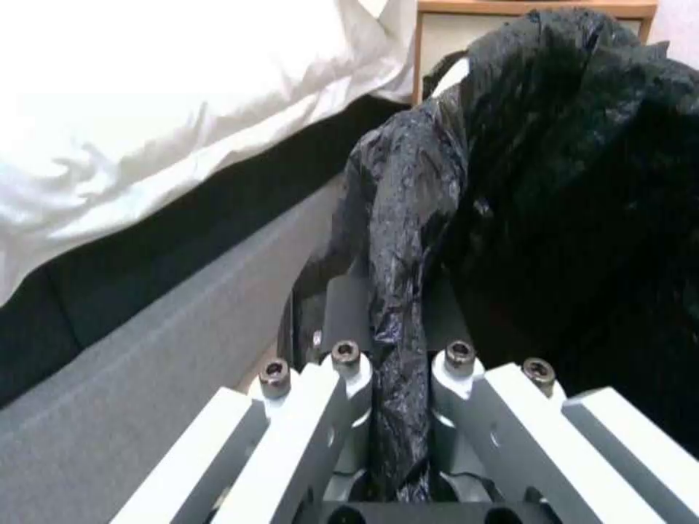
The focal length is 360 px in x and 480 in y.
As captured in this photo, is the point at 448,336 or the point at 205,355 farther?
the point at 205,355

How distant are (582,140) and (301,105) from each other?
46.3cm

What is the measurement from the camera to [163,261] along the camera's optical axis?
48.8 centimetres

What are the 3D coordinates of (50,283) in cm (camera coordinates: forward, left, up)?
(38.9, 33.2, -1.5)

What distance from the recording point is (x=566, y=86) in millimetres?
145

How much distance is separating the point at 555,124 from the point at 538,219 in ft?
0.108

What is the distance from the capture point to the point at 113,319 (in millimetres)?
453

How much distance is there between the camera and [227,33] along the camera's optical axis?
1.409 feet

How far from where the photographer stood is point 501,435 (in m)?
0.077

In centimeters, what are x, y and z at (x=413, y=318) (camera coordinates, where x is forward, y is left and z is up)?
(9.8, -1.7, -1.1)

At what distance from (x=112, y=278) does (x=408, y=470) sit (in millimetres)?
469

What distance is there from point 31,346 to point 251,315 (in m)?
0.301

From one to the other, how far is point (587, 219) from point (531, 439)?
0.422 feet

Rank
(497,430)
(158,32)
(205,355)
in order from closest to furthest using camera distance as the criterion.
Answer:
(497,430) → (158,32) → (205,355)

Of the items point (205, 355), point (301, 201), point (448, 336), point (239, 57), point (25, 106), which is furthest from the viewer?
point (301, 201)

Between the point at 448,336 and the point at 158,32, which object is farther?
the point at 158,32

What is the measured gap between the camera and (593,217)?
16.3 centimetres

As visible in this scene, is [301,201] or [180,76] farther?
[301,201]

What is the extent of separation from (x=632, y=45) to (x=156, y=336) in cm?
53.1

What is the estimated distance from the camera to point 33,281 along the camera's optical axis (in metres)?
0.375

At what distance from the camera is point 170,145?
40.6 centimetres

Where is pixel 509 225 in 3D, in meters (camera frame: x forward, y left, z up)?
(0.171, -0.076, 0.014)

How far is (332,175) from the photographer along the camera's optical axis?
767mm
